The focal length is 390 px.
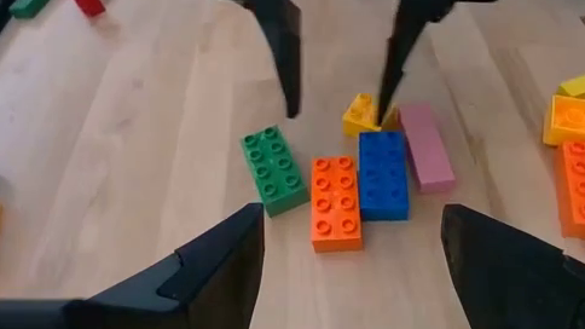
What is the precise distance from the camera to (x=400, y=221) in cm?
26.4

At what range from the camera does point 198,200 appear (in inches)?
11.91

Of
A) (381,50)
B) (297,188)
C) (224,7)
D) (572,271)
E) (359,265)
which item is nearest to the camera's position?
(572,271)

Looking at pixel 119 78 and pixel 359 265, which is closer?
pixel 359 265

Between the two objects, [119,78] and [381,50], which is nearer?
[381,50]

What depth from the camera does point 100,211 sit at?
1.023 ft

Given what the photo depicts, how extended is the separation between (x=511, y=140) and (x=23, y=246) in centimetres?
37.7

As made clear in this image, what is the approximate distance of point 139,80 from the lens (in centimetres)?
39.6

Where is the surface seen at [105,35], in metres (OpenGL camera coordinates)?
(-0.210, 0.146, -0.453)

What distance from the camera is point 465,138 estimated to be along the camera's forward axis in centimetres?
29.4

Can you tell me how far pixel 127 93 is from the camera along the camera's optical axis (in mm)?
388

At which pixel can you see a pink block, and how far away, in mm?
(426,146), 279 mm

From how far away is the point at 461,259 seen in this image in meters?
0.092

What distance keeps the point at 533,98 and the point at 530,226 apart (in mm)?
118

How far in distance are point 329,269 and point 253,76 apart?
202 mm

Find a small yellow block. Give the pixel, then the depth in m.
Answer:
[359, 114], 0.298 m

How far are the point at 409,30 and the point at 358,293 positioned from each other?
15.8 cm

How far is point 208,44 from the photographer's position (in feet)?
1.355

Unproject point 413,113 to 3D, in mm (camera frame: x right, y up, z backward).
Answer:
(95, 40, -300)
